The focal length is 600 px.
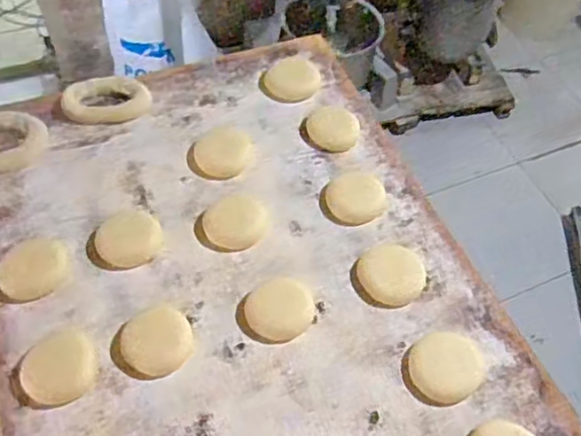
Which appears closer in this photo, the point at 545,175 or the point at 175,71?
the point at 175,71

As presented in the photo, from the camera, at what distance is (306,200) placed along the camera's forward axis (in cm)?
60.9

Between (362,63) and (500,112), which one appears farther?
(500,112)

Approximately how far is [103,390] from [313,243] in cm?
22.5

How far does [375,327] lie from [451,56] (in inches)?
59.88

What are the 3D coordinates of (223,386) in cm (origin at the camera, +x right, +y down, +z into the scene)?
(-5.4, 13.9, 49.6)

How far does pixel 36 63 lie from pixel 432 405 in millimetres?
2124

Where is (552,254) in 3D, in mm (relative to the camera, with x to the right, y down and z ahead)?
(811, 114, 1800)

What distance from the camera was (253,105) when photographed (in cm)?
68.1

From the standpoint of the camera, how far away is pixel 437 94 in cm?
190.0

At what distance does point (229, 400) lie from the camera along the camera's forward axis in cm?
48.9

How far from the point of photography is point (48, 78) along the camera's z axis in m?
2.113

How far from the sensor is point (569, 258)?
5.685ft

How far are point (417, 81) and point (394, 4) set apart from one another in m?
0.240

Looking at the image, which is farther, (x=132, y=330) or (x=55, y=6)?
(x=55, y=6)

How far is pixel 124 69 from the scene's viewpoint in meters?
1.679

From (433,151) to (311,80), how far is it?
1.369 meters

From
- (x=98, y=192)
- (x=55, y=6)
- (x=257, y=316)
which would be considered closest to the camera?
(x=257, y=316)

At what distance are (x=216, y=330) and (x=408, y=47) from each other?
1.566 m

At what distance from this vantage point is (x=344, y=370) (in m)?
0.507

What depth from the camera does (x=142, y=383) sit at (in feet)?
1.620

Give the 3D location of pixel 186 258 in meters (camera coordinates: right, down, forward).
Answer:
(-0.094, 0.038, 0.563)

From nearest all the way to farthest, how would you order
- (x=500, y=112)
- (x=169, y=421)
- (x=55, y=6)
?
(x=169, y=421)
(x=55, y=6)
(x=500, y=112)
